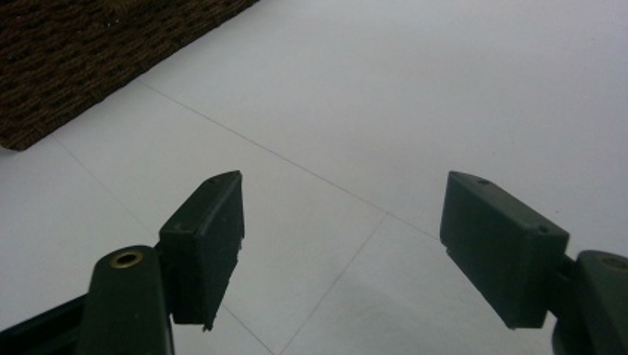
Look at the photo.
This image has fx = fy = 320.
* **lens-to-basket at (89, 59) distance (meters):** 0.29
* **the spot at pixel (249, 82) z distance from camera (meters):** 0.29
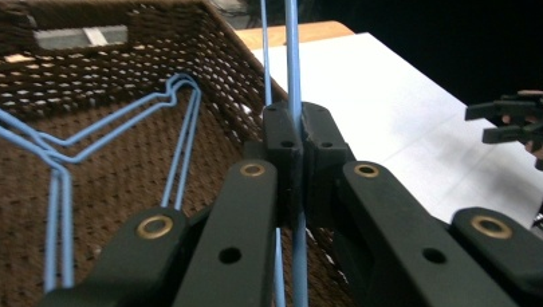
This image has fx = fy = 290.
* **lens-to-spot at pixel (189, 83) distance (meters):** 0.39
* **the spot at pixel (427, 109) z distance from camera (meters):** 0.58
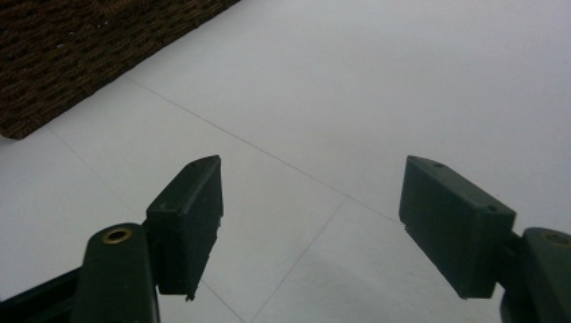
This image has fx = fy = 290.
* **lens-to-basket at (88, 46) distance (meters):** 0.30
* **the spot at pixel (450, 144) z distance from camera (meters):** 0.19
